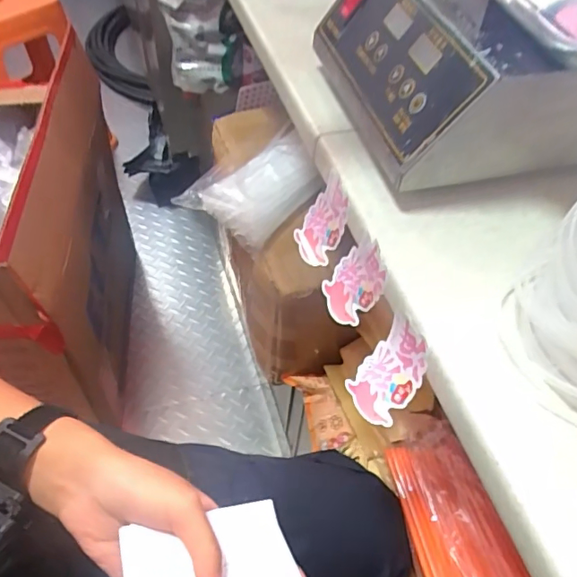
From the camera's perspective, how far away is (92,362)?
86.3cm

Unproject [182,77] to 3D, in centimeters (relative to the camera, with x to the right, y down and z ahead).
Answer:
(-25.2, -48.6, 119.0)

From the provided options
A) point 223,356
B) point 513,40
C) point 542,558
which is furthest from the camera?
point 223,356

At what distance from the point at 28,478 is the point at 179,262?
3.712 feet

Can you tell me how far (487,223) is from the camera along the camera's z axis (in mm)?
394

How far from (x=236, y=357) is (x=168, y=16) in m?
0.775

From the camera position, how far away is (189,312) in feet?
4.286

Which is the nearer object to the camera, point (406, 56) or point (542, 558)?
point (542, 558)

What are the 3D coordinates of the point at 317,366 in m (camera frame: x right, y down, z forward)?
(0.037, 0.108, 0.684)

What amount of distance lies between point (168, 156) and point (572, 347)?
4.691 feet

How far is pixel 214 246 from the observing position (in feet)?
4.835

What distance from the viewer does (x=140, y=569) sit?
279 millimetres

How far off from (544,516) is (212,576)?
18.2 centimetres

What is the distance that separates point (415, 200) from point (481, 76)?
0.094 m

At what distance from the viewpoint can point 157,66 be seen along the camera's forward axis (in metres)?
1.705

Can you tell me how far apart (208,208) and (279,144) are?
127 millimetres

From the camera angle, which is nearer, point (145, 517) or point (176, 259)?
point (145, 517)

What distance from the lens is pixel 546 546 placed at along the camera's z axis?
0.831ft

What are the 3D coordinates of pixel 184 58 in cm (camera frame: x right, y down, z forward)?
(-24.2, -51.7, 116.5)

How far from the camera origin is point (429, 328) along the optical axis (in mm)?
333

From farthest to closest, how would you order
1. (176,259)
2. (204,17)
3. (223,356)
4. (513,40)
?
(176,259) → (223,356) → (204,17) → (513,40)

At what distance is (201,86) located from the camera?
46.74 inches

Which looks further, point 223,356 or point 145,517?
point 223,356
